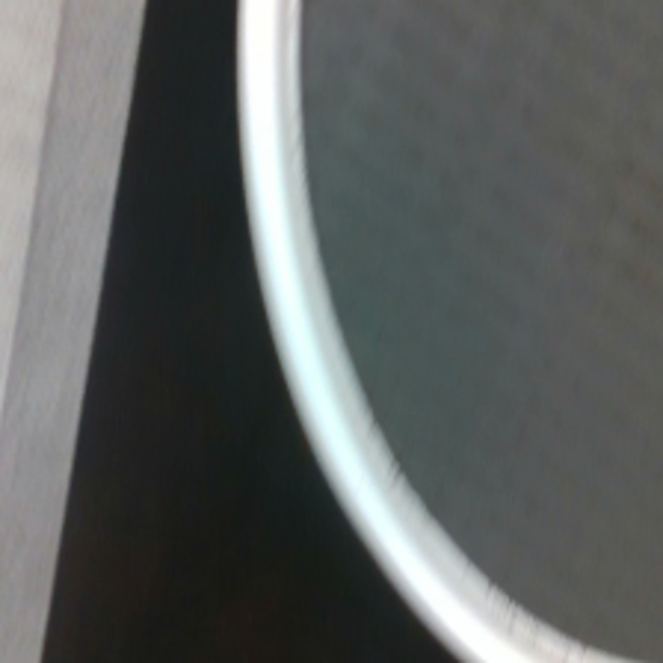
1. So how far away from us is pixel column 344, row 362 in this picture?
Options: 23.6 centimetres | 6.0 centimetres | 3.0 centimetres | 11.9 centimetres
23.6 centimetres
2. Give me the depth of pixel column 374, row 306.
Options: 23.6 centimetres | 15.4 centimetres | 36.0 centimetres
23.6 centimetres
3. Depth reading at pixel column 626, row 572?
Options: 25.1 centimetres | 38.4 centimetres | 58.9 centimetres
25.1 centimetres
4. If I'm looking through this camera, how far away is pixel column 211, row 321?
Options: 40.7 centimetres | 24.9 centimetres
40.7 centimetres
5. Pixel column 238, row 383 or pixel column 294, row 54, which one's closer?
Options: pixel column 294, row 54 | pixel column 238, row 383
pixel column 294, row 54
